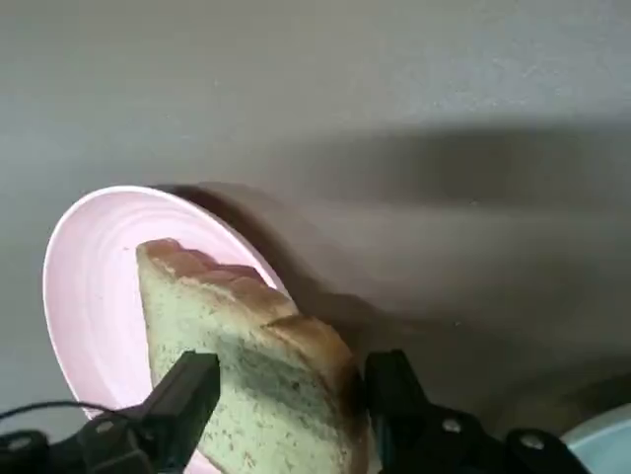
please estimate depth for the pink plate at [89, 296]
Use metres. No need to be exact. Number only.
0.24
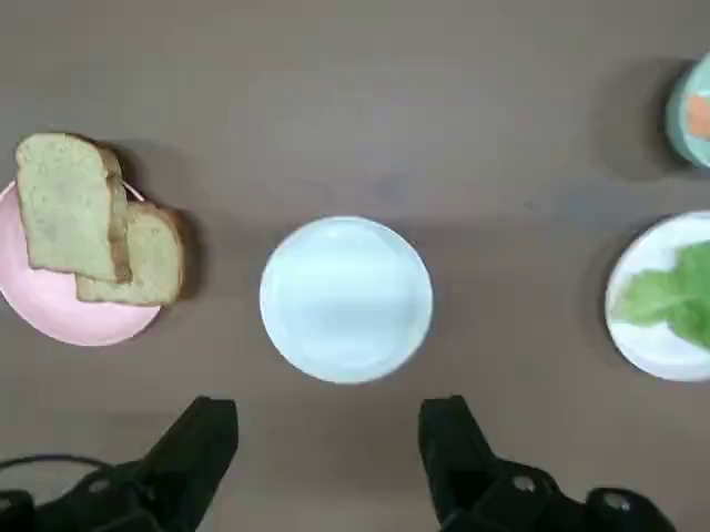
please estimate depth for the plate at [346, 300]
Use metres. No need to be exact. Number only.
0.48
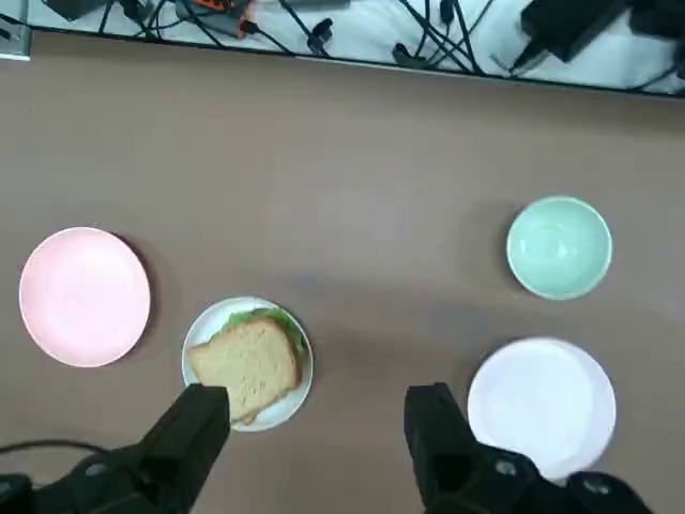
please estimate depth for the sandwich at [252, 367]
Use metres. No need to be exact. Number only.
0.51
